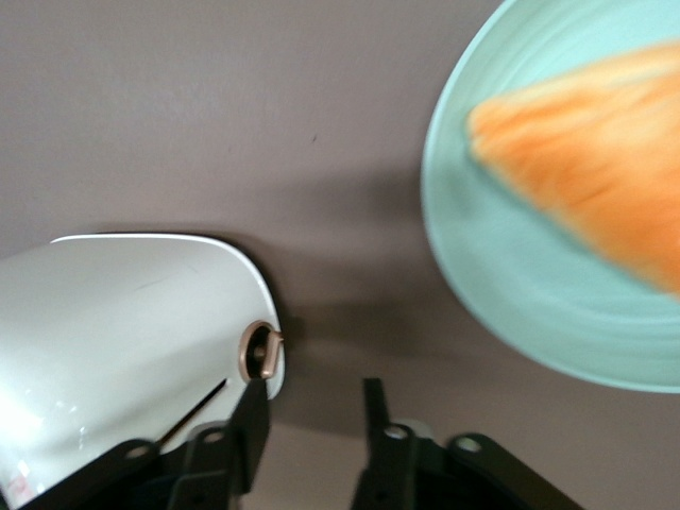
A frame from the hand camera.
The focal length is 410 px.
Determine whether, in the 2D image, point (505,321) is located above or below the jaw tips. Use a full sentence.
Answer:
Point (505,321) appears above the jaw tips in the 2D image.
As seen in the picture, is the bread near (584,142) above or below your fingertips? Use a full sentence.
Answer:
In the picture, the bread near (584,142) is above the fingertips.
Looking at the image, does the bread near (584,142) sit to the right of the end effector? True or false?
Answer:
true
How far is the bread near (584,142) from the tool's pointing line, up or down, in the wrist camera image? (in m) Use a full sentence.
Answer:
The tool-frame vertical offset from the gripper line to the bread near (584,142) comes out to 0.096 m up.
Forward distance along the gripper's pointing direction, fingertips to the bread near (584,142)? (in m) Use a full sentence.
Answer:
Counting only the direction the gripper points, the bread near (584,142) is ahead of the jaw tips by 0.016 m.
